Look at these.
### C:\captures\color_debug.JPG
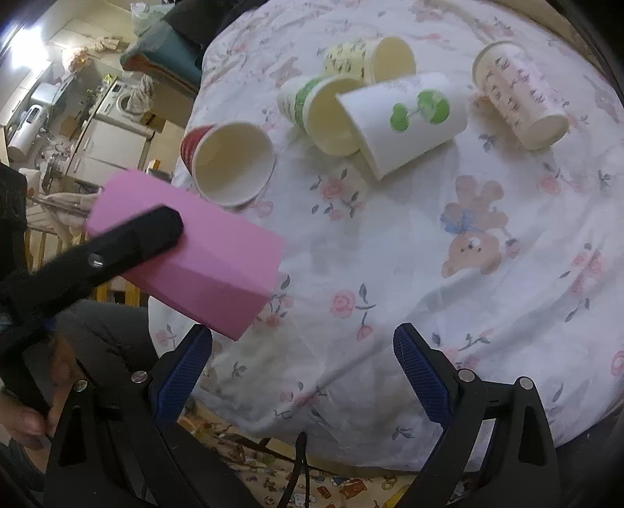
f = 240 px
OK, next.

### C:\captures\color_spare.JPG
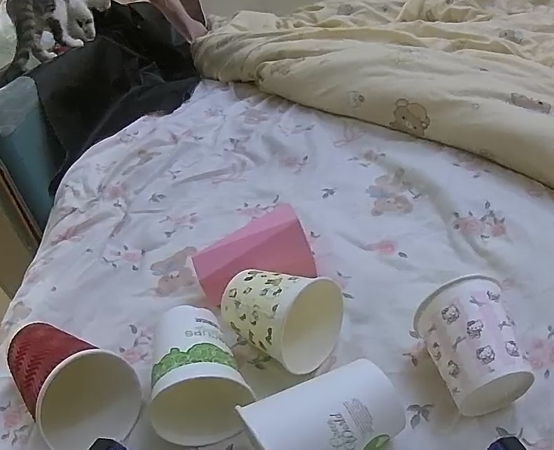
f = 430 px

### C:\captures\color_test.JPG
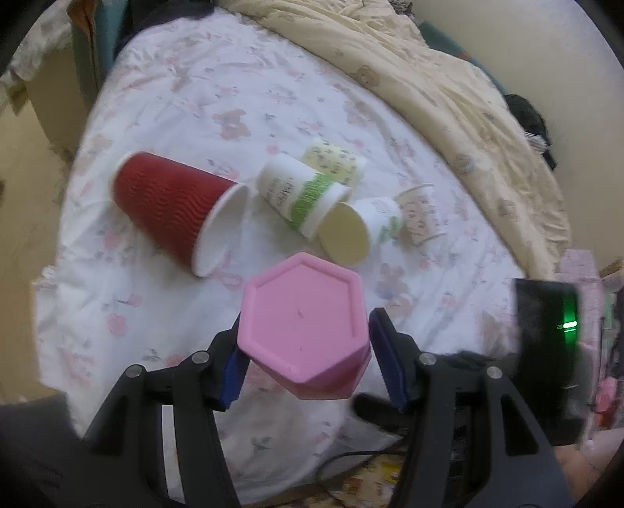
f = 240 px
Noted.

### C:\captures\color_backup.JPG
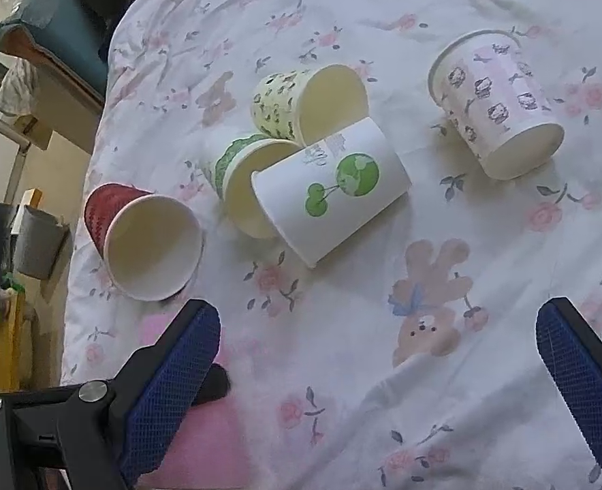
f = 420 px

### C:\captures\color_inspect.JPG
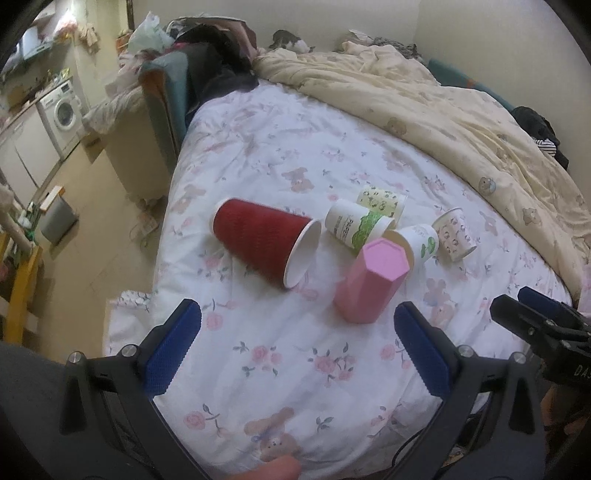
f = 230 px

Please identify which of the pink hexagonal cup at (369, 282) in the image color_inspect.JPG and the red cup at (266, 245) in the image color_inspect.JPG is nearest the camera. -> the pink hexagonal cup
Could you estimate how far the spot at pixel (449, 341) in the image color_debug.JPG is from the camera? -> 0.125 metres
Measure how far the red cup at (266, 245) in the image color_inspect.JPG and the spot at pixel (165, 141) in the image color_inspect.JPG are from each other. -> 0.444 metres
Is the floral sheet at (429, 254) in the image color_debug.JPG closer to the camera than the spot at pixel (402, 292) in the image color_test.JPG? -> yes
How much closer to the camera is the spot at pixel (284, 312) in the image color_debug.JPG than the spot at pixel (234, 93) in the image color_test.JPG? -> 0.112 metres
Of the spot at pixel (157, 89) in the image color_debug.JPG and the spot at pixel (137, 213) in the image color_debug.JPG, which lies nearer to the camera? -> the spot at pixel (137, 213) in the image color_debug.JPG
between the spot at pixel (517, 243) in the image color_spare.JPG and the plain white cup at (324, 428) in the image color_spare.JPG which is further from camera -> the spot at pixel (517, 243) in the image color_spare.JPG
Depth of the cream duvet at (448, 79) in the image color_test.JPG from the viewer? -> 0.579 metres
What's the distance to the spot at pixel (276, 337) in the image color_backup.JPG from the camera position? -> 0.283 metres
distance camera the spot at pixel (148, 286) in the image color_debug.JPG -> 0.092 metres
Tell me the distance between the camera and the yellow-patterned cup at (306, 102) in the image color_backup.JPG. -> 0.268 metres
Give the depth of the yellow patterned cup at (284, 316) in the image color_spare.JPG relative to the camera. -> 0.275 metres
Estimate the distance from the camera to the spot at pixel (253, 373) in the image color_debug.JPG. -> 0.191 metres
